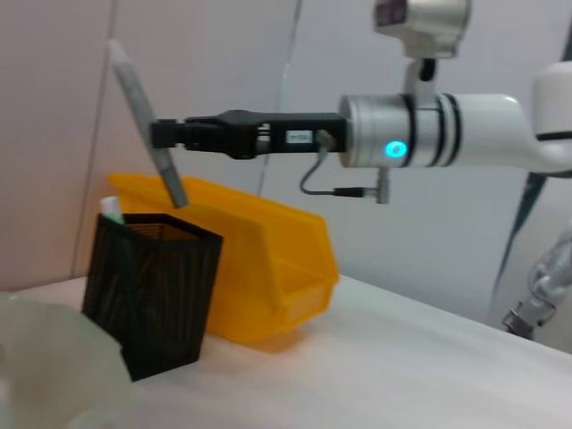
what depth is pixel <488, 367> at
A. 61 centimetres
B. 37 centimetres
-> A
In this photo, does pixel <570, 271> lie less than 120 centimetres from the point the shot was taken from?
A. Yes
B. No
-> B
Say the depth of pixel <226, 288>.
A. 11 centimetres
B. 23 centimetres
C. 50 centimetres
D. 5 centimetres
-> C
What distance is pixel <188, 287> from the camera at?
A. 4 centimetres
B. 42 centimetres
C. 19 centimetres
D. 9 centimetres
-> B
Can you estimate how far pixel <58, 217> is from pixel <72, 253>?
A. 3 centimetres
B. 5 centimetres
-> B
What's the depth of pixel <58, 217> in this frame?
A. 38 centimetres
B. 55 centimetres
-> B
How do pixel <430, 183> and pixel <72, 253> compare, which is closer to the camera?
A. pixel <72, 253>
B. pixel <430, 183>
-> A
